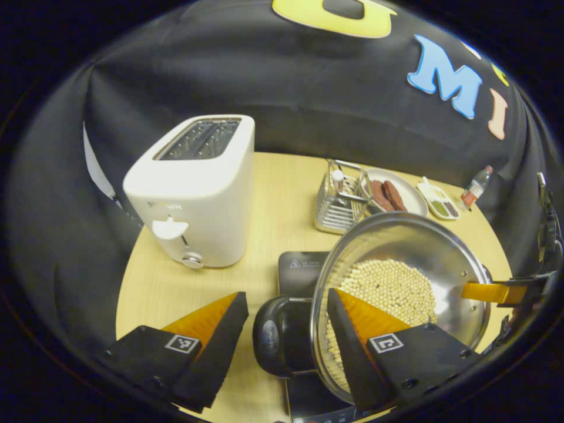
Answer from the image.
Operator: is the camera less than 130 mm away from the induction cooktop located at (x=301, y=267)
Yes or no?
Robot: No
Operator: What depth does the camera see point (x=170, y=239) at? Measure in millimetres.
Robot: The distance from the camera to point (x=170, y=239) is 150 mm.
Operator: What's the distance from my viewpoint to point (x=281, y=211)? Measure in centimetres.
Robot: From the lens, point (x=281, y=211) is about 37.3 cm away.
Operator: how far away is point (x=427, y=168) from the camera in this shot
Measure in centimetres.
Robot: Along the camera's viewing axis, point (x=427, y=168) is 55.3 cm out.
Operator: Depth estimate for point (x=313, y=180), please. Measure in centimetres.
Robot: The depth of point (x=313, y=180) is 46.0 cm.
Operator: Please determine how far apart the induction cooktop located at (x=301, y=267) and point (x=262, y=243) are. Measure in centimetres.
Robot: Point (x=262, y=243) lies at a distance from the induction cooktop located at (x=301, y=267) of about 10.1 cm.
